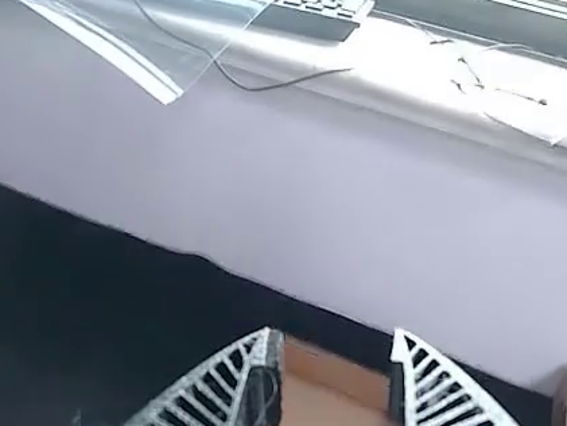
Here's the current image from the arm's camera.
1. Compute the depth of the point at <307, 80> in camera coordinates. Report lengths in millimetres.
I'd say 533 mm.
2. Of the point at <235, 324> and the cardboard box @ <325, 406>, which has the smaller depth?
The nearer one is the cardboard box @ <325, 406>.
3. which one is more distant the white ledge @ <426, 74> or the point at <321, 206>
I think the point at <321, 206>.
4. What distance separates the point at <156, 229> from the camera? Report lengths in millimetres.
That's 755 mm.
